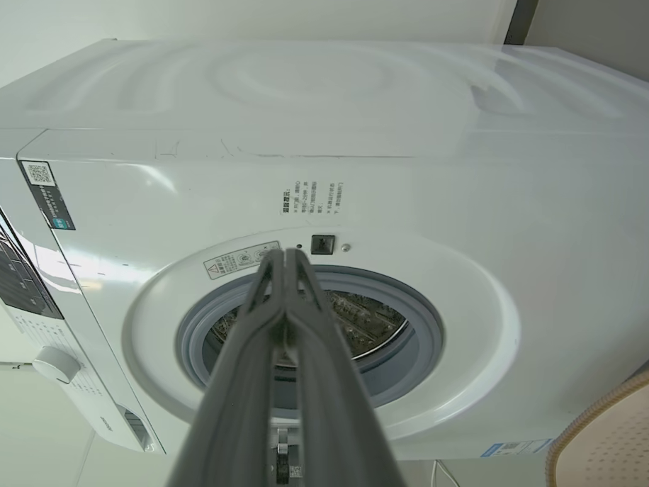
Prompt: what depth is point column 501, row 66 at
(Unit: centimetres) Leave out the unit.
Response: 55.4

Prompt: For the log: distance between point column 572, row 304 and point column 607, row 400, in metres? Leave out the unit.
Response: 0.124

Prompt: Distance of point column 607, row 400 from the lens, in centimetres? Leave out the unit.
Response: 41.7

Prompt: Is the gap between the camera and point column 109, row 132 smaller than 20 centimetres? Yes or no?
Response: No.

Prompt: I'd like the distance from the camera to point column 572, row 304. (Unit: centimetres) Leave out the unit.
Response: 39.8

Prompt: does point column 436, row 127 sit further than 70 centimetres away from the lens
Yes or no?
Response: No.

